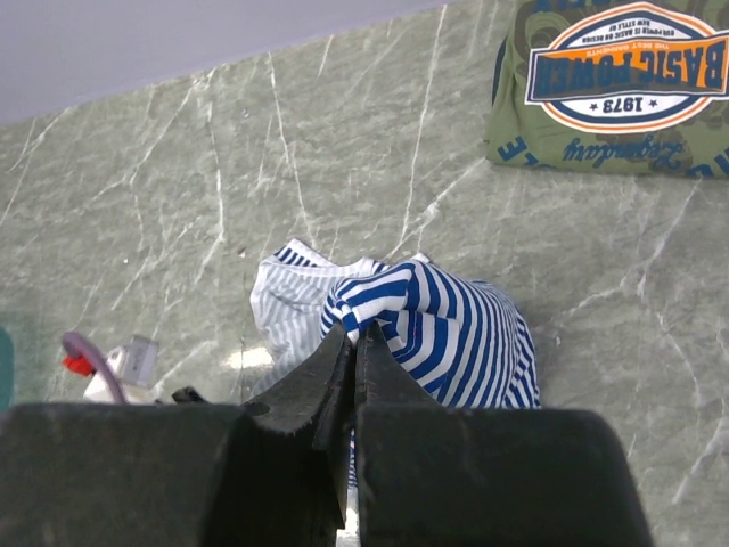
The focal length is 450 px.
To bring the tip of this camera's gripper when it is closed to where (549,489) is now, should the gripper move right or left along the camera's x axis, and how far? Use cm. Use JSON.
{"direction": "right", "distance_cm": 1.7}

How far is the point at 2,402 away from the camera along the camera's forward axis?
574 millimetres

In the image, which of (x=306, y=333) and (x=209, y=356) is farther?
(x=209, y=356)

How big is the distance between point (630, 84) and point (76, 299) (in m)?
0.70

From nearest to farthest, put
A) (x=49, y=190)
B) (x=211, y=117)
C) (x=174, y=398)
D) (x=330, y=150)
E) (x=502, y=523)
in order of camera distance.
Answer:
(x=502, y=523) < (x=174, y=398) < (x=330, y=150) < (x=211, y=117) < (x=49, y=190)

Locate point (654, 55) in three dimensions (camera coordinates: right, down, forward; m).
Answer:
(0.268, -0.206, 0.421)

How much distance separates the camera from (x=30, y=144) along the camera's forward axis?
702mm

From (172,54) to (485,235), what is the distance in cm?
49.8

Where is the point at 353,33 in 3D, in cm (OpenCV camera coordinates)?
(-2.6, -31.1, 58.1)

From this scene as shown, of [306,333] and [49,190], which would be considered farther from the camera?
[49,190]

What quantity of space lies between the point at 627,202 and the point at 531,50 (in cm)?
18.5

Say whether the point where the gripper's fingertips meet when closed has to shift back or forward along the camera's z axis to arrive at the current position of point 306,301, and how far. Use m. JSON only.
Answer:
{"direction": "forward", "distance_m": 0.332}

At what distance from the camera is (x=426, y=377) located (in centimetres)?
16.5

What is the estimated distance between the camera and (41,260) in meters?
0.63

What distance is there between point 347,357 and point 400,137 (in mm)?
455

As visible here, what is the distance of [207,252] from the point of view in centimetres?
55.7

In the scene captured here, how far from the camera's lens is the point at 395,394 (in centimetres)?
8.2

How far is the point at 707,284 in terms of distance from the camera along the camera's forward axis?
401mm

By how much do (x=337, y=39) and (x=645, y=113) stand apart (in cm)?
38.1

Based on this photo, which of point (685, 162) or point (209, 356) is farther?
point (209, 356)

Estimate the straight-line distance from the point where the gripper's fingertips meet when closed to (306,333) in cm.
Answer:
33.6

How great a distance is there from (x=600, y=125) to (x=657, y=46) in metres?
0.09

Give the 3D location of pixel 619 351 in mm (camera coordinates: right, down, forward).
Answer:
(225, 74, 407)

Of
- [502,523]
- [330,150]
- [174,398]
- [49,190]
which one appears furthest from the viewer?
[49,190]

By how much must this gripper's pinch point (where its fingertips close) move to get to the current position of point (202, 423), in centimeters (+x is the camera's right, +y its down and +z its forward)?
(-0.7, -0.7, -11.6)

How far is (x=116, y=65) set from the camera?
629mm

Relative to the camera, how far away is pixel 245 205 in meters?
0.56
